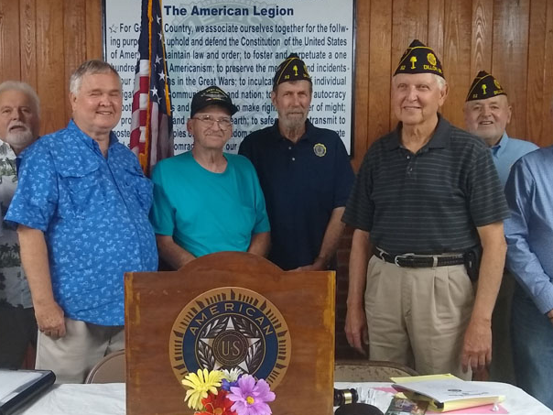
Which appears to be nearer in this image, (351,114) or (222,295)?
(222,295)

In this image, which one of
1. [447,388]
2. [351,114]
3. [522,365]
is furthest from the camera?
[351,114]

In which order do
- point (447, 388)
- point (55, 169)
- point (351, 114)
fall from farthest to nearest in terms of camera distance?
1. point (351, 114)
2. point (55, 169)
3. point (447, 388)

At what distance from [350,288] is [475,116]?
106cm

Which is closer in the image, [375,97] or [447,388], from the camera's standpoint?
[447,388]

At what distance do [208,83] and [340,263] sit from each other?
3.64ft

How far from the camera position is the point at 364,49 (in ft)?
10.6

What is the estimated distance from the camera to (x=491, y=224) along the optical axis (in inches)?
86.0

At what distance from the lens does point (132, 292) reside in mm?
1300

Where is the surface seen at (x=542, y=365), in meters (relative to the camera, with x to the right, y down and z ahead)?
(0.97, 0.57, 2.39)

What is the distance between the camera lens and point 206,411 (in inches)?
45.4

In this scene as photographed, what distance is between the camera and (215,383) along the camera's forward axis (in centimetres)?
116

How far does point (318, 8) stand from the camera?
125 inches

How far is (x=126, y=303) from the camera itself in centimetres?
129

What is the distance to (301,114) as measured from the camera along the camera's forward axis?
2.84 m

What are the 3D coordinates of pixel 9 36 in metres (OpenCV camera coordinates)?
(-1.28, -0.82, 3.07)

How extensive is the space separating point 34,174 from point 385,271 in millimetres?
1243

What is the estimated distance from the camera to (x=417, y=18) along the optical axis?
324 centimetres

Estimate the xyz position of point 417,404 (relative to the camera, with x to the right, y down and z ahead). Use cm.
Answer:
(33, 46, 151)

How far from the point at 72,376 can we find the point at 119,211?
0.58m

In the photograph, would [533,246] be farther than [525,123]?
No

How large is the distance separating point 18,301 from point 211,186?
2.85 feet

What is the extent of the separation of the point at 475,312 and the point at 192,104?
1.31 metres
